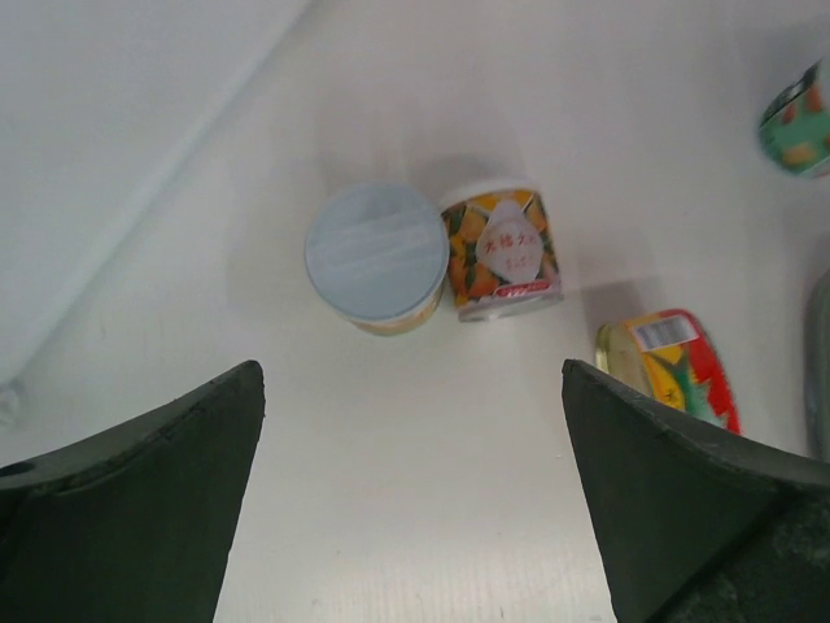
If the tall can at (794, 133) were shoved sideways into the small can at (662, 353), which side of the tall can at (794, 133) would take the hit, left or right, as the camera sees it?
Left.
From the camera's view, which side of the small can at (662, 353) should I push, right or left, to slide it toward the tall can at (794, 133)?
Left.
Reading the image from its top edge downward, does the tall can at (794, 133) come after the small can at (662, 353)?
No.
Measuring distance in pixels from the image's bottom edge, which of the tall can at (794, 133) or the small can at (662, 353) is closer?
The small can.
